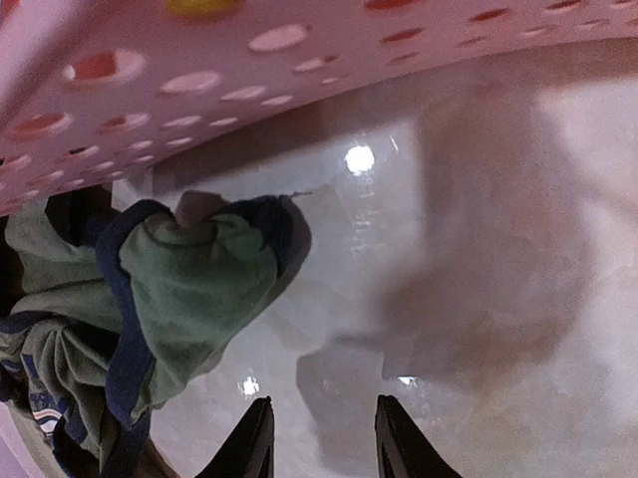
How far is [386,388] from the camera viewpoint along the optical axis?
0.360ft

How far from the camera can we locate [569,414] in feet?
0.303

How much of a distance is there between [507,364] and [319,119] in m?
0.099

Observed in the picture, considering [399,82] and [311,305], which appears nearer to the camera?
[399,82]

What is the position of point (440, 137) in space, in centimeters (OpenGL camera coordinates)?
(3.3, 2.8, -8.8)

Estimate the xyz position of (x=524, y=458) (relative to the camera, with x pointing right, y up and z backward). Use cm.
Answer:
(8.3, -9.0, -10.1)

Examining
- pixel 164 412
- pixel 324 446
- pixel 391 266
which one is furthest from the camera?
pixel 164 412

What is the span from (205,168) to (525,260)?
0.106m

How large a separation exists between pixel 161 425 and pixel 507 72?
218 millimetres

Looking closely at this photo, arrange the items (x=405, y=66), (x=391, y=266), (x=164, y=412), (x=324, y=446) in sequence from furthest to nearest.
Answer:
(x=164, y=412) > (x=324, y=446) > (x=391, y=266) > (x=405, y=66)

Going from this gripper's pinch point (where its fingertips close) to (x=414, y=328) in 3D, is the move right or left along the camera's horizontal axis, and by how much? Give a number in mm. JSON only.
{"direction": "right", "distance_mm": 28}

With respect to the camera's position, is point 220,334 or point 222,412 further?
point 222,412

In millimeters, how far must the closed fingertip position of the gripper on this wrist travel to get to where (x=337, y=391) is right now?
23

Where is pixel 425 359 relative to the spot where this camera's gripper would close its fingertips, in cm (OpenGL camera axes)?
(3.3, 1.3, -1.0)

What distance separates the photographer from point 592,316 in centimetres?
8.4

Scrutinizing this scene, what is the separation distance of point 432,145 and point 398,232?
0.027 metres

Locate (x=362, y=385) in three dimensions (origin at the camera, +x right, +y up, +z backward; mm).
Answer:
(15, -52, -112)

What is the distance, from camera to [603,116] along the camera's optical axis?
0.234 ft

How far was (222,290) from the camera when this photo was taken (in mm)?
95

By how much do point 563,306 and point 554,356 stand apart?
18 millimetres

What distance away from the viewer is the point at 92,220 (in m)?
0.124

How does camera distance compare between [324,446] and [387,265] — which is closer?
[387,265]

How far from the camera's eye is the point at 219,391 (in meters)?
0.132

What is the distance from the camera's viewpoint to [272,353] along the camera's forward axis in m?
0.119

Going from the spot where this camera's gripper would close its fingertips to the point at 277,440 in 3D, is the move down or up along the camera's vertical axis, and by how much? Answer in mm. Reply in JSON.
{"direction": "down", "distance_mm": 36}

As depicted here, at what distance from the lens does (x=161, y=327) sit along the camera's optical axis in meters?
0.095
